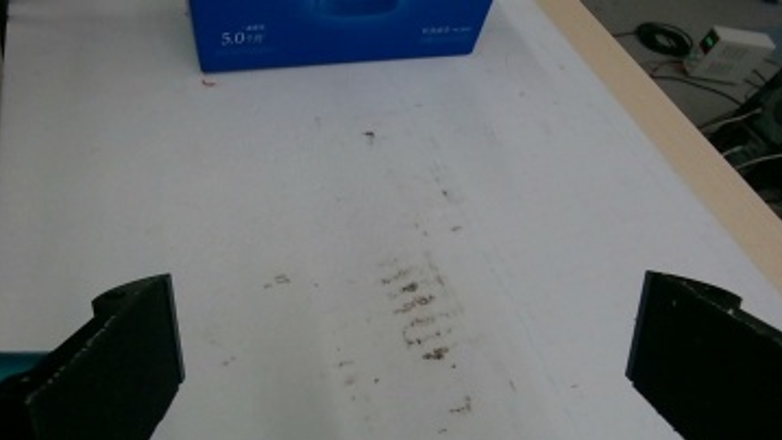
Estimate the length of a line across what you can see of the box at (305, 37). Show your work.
True size ≈ 24.4 cm
Edges: (194, 37), (478, 37)
Apparent size = 478 − 194 = 284 px
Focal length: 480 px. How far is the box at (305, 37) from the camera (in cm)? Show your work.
Distance from the camera = focal length × true size / apparent size = 480 × 24.4 / 284 = 41.2 cm
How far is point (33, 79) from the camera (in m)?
0.355
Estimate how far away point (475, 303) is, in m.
0.301
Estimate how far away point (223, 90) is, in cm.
37.3
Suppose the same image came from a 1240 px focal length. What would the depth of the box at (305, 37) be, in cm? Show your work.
Distance from the camera = focal length × true size / apparent size = 1240 × 24.4 / 284 = 106.5 cm
